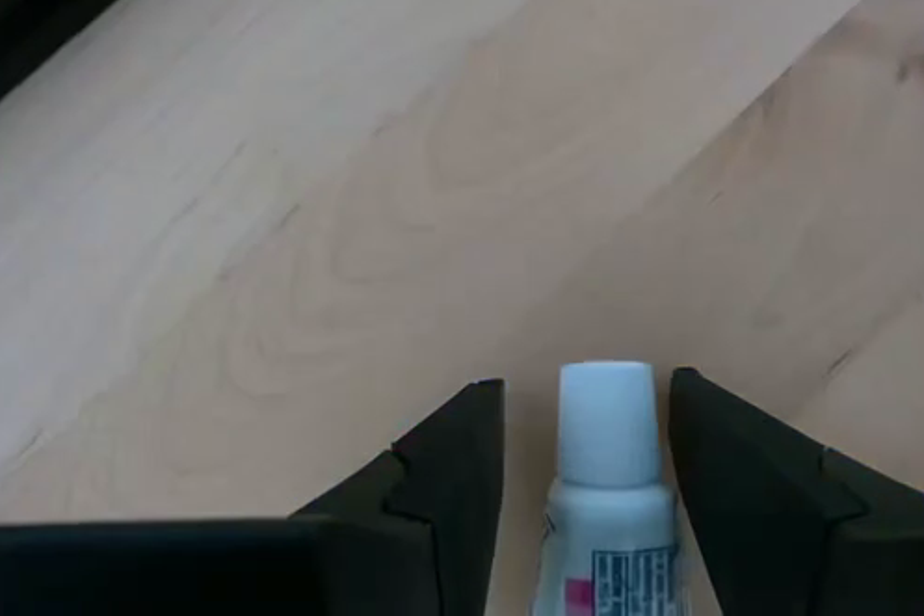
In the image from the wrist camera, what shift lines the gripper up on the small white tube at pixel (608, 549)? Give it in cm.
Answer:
right 0.2, then down 1.2
